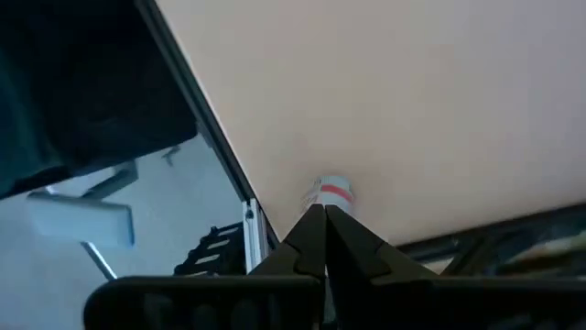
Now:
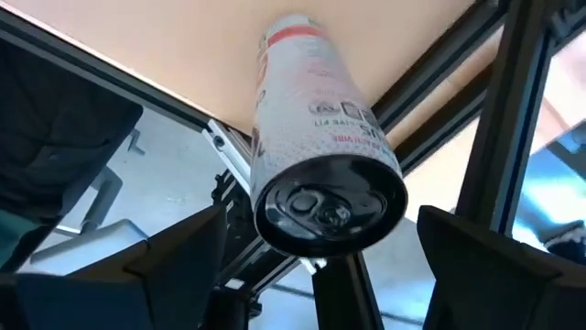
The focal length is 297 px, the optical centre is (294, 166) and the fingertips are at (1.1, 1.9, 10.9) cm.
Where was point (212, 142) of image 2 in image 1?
[245, 212]
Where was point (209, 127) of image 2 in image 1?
[249, 202]
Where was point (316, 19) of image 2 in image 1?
[353, 190]
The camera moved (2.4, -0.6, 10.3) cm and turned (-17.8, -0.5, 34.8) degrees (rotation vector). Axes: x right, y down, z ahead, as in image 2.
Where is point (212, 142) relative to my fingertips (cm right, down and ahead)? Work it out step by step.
Match in image 1: (245, 212)
Lens distortion: small
Without the rotation = (245, 212) rotated by (17.8, 0.5, -34.8) degrees = (256, 143)
Disparity in x = 256 - 212 = 44 px
Pixels from centre = 256 - 294 = -38 px
Depth = (focal length × move right - pixels from centre × move ahead) / disparity = (297 × 2.4 - (-38) × 10.3) / 44 = (712.8 - (-391.4)) / 44 = 1104.2 / 44 = 25.1 cm
Right of the camera = (x - centre x) × depth / focal length = (212 - 294) × 25.1 / 297 = -6.9 cm
Down from the camera = (y - centre y) × depth / focal length = (142 - 166) × 25.1 / 297 = -2.0 cm
Offset = (right, down, depth) - fingertips = (-6.9, -2.0, 25.1) - (1.1, 1.9, 10.9) = (-8.0, -3.9, 14.2) cm
Between the fingers? no
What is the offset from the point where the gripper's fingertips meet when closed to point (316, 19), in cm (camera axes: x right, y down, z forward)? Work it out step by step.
Match in image 1: (353, 190)
Lens distortion: small
Without the rotation = (353, 190) rotated by (17.8, 0.5, -34.8) degrees = (333, 61)
Disparity in y = 61 - 19 = 42 px
Pixels from centre = 61 - 166 = -105 px
Depth = (focal length × move down - pixels from centre × move ahead) / disparity = (297 × (-0.6) - (-105) × 10.3) / 42 = (-178.2 - (-1081.5)) / 42 = 903.3 / 42 = 21.5 cm
Right of the camera = (x - centre x) × depth / focal length = (316 - 294) × 21.5 / 297 = 1.6 cm
Down from the camera = (y - centre y) × depth / focal length = (19 - 166) × 21.5 / 297 = -10.6 cm
Offset = (right, down, depth) - fingertips = (1.6, -10.6, 21.5) - (1.1, 1.9, 10.9) = (0.5, -12.5, 10.6) cm
Between the fingers? no
